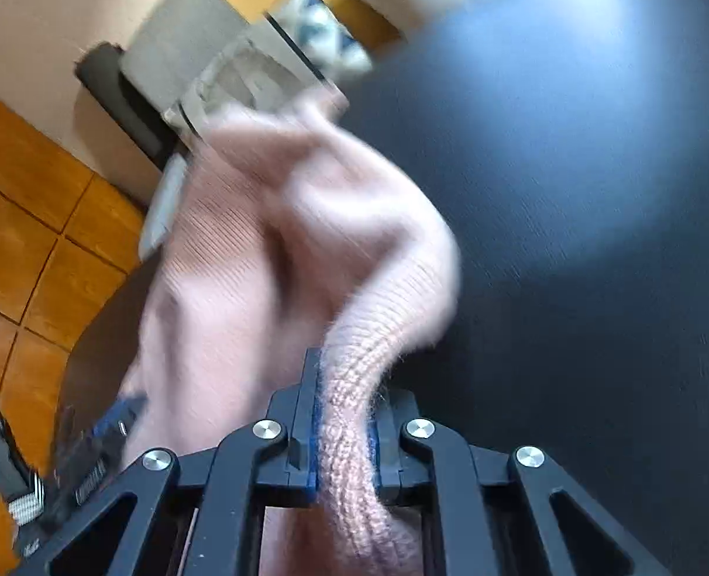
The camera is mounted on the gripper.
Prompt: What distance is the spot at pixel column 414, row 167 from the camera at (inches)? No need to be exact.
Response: about 10 in

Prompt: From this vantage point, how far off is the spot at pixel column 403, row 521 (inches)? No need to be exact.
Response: about 3 in

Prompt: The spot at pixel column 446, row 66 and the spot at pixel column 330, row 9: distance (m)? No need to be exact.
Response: about 0.63 m

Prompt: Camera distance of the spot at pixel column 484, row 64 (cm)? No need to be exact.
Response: about 24 cm

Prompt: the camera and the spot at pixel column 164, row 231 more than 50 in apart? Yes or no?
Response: no

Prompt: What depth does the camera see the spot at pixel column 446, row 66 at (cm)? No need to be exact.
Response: about 27 cm

